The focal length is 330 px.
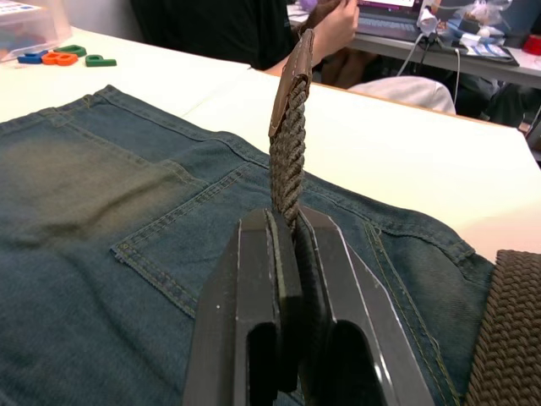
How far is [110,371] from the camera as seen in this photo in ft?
0.533

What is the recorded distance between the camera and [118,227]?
0.794 ft

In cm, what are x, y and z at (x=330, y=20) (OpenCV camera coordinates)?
(14.8, -43.3, 79.6)

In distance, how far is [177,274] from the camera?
0.708 ft

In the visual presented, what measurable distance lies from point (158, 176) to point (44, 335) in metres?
0.158

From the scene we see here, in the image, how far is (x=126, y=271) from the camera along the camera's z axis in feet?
0.693

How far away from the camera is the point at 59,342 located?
16.8 centimetres

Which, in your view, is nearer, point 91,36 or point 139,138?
point 139,138

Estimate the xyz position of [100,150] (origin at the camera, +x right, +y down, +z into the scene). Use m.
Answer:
(-0.165, -0.050, 0.328)

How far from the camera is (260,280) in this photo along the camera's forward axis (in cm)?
6.3

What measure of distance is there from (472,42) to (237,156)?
1249mm

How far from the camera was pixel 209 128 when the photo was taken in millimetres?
398

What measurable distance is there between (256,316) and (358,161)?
33.6 centimetres

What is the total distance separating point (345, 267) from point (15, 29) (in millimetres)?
664

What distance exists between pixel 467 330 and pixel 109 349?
0.199 m

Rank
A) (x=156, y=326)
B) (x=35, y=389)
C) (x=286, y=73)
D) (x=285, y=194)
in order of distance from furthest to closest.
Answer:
(x=156, y=326), (x=35, y=389), (x=286, y=73), (x=285, y=194)

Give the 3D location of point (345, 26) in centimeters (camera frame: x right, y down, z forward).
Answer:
(18.4, -42.1, 80.0)

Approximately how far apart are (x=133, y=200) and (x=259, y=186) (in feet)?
0.351

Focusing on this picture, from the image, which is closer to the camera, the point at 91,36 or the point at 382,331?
the point at 382,331

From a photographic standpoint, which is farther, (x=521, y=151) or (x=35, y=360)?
(x=521, y=151)

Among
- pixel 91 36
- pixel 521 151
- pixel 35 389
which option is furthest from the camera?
pixel 91 36

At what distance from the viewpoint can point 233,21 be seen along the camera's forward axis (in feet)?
2.468

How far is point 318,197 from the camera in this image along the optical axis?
0.973ft
